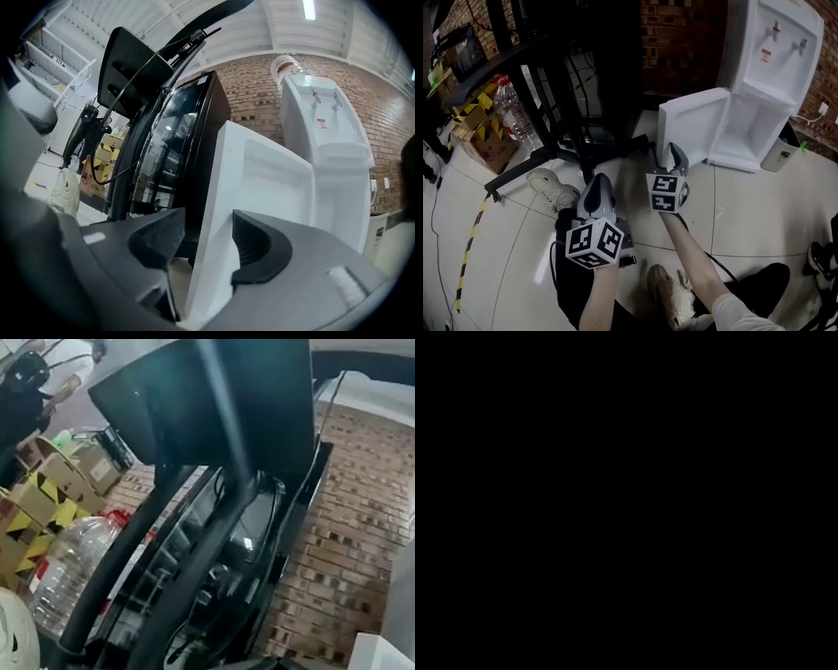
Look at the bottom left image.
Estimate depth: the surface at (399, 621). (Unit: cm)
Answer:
33.3 cm.
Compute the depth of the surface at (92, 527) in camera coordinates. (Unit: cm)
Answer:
60.5 cm.
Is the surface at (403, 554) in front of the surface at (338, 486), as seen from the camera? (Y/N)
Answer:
Y.
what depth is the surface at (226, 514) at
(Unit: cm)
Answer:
35.5 cm.
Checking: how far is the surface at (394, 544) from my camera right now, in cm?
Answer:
69.3 cm.
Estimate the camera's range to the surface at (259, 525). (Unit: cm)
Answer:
51.7 cm.
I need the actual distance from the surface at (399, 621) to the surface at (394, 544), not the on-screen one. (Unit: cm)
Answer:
53.1 cm.
